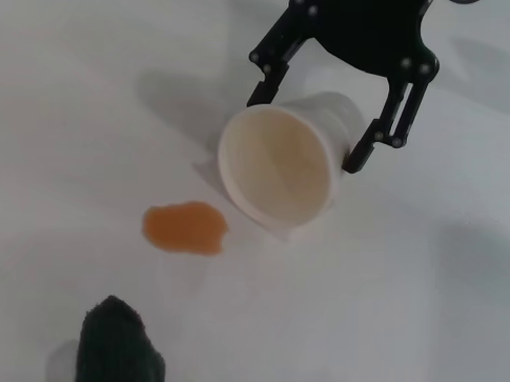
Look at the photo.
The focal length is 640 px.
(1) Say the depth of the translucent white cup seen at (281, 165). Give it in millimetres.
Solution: roughly 380 mm
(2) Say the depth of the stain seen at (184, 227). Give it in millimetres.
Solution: roughly 348 mm
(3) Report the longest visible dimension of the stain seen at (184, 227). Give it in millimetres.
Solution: roughly 47 mm
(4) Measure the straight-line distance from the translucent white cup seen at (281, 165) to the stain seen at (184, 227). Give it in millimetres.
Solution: roughly 72 mm
